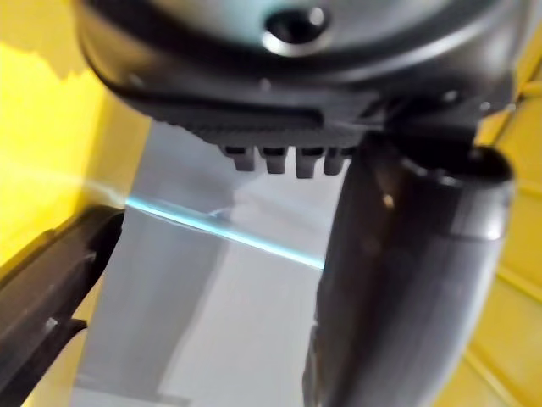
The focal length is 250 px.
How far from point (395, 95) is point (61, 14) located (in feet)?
0.806

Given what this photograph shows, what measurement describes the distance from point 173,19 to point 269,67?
1.8 centimetres

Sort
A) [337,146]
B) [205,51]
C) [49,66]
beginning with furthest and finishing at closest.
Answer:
[49,66] → [337,146] → [205,51]

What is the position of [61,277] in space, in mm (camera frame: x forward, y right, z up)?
(213, -185, -51)

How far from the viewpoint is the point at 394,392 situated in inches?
2.38

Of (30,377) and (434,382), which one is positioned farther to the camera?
(30,377)

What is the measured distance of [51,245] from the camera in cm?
23.6

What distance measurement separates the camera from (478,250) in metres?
0.048

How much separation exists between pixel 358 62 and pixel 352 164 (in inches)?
0.93

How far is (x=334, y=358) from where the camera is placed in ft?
0.225

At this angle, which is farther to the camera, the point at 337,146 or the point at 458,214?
the point at 337,146

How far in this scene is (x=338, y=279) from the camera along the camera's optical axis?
6.5 cm

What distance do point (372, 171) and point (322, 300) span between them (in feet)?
0.129

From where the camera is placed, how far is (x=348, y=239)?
0.202ft

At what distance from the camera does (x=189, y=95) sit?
51 millimetres

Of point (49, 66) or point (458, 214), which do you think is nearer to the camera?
point (458, 214)

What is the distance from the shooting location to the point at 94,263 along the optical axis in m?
0.263

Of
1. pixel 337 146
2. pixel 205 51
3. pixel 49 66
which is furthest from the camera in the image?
pixel 49 66

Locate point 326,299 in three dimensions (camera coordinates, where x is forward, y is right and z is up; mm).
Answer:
(71, 12, -23)

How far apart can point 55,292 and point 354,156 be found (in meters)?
0.260

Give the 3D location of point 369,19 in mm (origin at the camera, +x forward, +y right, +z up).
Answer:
(42, 15, 33)

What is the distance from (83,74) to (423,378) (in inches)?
12.48

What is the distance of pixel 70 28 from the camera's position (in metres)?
0.189
